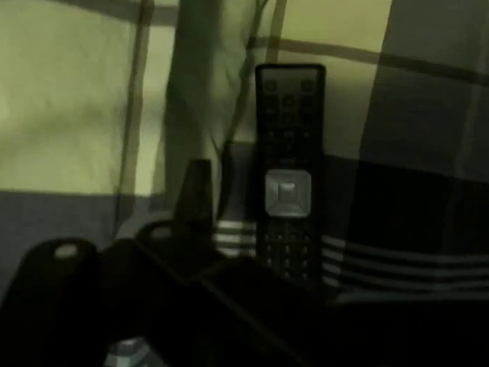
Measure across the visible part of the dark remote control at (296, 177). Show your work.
Real span: about 4.6 cm
Edges: (256, 177), (320, 178)
Span in pixels = sqrt((320 - 256)^2 + (178 - 177)^2) = 64 px
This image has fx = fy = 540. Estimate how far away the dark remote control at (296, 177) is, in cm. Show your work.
Distance from the camera = focal length * real span / span in pixels = 540 * 4.6 / 64 = 38.8 cm
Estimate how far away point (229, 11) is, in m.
0.323
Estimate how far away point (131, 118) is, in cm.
22.9
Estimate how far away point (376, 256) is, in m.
0.383
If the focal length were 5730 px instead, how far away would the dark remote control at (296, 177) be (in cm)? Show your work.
Distance from the camera = focal length * real span / span in pixels = 5730 * 4.6 / 64 = 411.8 cm
